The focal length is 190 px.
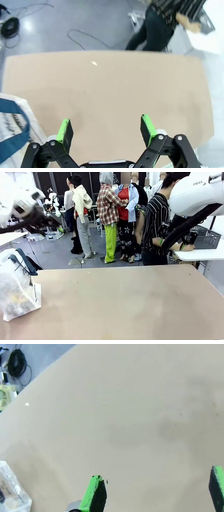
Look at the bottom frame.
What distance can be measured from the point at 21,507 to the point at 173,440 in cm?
58.9

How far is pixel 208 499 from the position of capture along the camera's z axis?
37.9 cm

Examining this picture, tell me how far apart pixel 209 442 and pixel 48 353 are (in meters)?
1.940

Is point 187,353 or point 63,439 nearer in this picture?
point 187,353

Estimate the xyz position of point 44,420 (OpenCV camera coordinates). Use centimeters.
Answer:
(-22.9, -2.7, 60.9)

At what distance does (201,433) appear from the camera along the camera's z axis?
0.388 m

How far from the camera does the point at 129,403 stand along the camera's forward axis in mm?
466

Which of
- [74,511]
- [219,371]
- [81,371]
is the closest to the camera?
[74,511]

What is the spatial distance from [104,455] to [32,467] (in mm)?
324

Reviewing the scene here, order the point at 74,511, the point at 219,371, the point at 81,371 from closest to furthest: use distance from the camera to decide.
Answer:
the point at 74,511
the point at 219,371
the point at 81,371

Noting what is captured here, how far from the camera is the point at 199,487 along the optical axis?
0.391 metres

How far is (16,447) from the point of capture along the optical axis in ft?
2.282

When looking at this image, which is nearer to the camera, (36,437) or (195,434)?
(195,434)

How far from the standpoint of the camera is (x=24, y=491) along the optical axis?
0.684 metres

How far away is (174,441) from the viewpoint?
41.7cm

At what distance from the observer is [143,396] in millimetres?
449

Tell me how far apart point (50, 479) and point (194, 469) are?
46.3 cm

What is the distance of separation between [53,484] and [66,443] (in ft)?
0.549

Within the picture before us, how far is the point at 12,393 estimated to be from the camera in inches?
79.17

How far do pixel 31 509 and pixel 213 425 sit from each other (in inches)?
28.76

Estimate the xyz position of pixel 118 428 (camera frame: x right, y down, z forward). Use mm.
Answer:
(18, 1, 481)

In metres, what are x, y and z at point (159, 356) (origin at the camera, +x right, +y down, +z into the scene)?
(0.114, -0.178, 0.425)

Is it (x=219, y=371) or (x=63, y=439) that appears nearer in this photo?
(x=219, y=371)
